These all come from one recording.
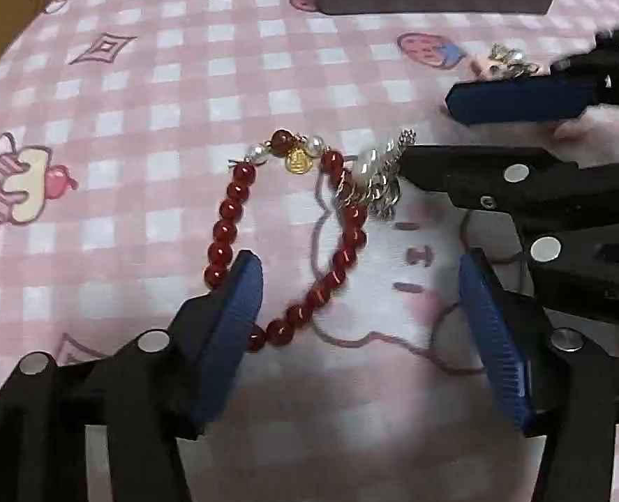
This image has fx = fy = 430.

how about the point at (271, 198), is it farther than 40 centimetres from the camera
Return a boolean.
False
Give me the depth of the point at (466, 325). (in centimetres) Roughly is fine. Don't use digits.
Thirteen centimetres.
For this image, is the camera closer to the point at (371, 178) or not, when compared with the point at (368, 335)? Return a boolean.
False
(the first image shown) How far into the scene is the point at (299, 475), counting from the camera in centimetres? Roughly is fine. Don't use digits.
Eleven centimetres.
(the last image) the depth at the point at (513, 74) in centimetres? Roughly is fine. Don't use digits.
Seventeen centimetres.
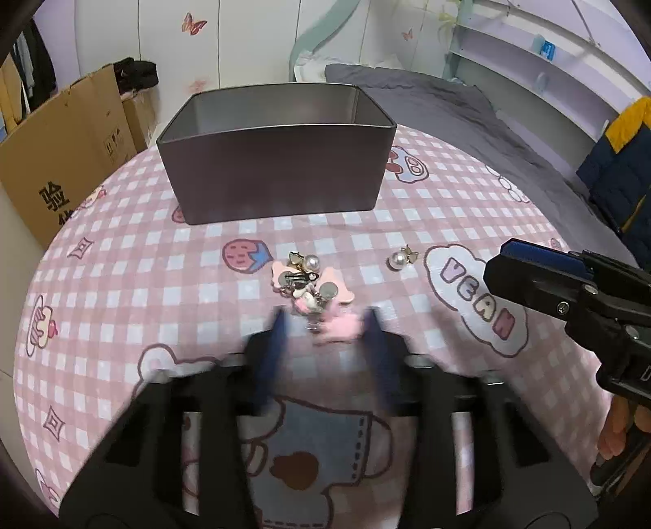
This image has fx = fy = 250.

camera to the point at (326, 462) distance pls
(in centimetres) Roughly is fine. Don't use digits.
Eight centimetres.
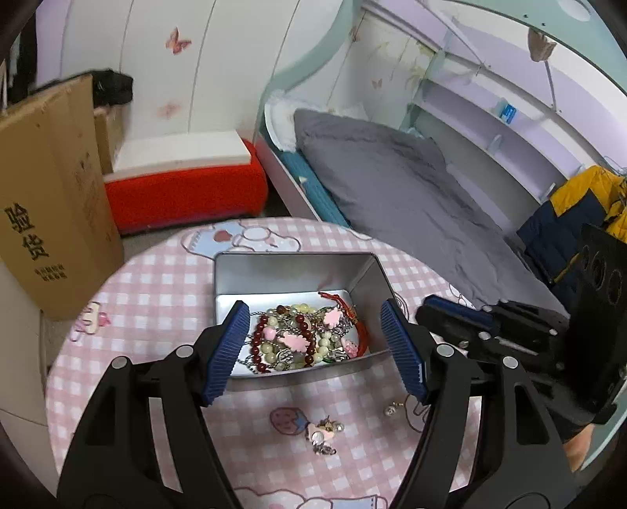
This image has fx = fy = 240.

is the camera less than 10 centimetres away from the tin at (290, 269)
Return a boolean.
False
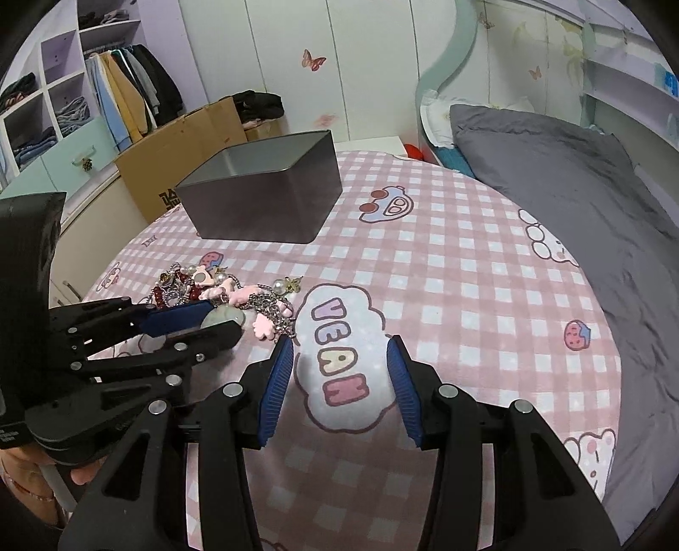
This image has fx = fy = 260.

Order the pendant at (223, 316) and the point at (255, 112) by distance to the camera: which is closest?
The pendant at (223, 316).
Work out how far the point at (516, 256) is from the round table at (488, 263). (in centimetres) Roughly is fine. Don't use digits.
Three centimetres.
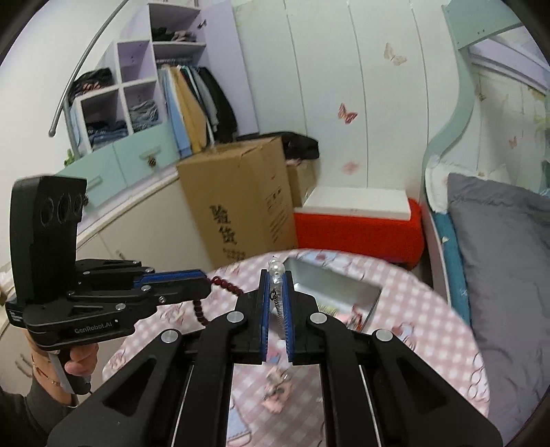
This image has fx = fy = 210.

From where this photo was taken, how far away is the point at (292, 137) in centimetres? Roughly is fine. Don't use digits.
One hundred eight centimetres.
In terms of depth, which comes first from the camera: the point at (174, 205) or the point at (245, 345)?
The point at (245, 345).
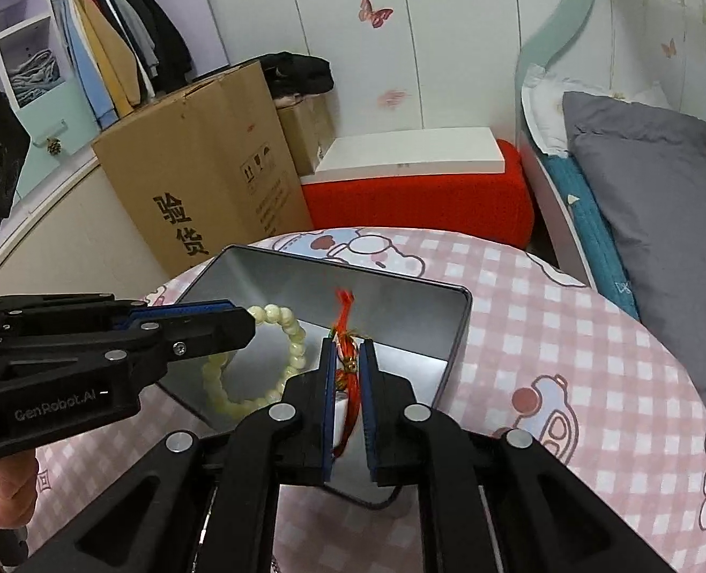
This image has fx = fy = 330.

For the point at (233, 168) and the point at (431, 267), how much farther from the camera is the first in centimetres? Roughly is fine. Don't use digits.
Forty-six centimetres.
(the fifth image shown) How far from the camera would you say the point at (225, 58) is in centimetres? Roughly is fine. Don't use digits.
One hundred nine centimetres.
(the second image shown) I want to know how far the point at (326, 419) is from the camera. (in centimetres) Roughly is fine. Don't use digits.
Ten centimetres.
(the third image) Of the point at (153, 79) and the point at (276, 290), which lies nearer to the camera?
The point at (276, 290).
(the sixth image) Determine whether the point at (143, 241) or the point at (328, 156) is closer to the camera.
The point at (143, 241).
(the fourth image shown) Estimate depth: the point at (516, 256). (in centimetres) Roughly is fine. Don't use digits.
Sixteen centimetres.
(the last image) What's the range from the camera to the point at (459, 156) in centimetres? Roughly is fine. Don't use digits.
Ninety-five centimetres.
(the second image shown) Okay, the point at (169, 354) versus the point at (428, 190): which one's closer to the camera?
The point at (169, 354).
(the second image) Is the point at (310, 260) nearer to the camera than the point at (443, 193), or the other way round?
The point at (310, 260).
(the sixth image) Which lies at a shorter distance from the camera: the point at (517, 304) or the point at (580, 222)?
The point at (517, 304).
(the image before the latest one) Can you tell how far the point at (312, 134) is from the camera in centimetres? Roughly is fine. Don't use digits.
One hundred twenty-seven centimetres.
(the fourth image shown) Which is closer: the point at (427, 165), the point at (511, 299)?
The point at (511, 299).
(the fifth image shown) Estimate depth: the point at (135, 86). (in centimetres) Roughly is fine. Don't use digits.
Seventy-six centimetres.
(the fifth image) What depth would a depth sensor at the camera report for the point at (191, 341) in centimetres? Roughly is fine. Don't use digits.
Seven centimetres.
